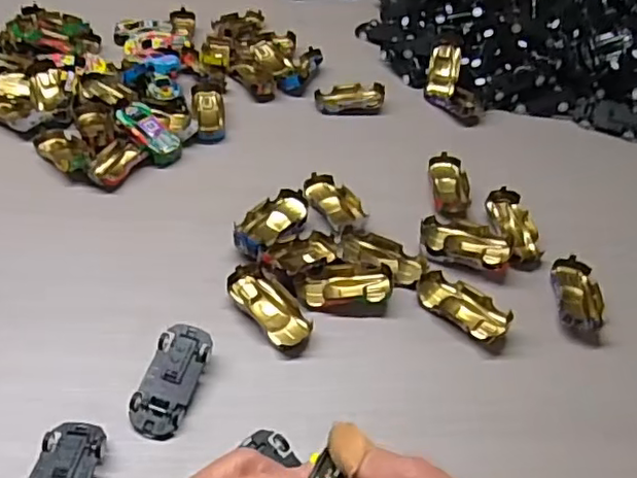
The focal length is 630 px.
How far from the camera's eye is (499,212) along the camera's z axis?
0.50 metres

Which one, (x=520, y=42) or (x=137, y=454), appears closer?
(x=137, y=454)

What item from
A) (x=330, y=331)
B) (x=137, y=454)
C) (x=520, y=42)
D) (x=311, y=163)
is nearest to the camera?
(x=137, y=454)

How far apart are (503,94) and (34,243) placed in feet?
1.43

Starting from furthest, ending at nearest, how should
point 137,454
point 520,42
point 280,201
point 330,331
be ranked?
point 520,42, point 280,201, point 330,331, point 137,454

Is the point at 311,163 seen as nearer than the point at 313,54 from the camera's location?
Yes

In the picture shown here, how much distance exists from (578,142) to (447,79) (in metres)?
0.13

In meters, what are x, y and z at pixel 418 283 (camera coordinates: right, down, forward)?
(0.068, 0.031, 0.435)

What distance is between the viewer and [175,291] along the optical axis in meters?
0.41

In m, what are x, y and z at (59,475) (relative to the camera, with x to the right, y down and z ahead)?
(-0.129, 0.118, 0.309)

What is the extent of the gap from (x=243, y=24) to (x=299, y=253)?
1.075ft

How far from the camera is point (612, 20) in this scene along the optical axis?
25.54 inches

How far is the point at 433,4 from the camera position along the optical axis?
687 millimetres

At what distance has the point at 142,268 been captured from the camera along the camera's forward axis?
0.43 meters

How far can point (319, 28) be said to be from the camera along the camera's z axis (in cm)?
68.8

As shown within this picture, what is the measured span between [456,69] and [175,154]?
11.34 inches

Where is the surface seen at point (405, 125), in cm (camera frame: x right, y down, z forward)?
(8.0, -10.5, 58.4)

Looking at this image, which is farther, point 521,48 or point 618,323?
point 521,48

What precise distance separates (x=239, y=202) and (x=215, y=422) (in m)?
0.18

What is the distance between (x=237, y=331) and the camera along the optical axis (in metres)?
0.40

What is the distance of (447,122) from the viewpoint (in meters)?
0.59

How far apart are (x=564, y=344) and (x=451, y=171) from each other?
17.2 centimetres

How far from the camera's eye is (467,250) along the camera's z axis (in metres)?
0.45
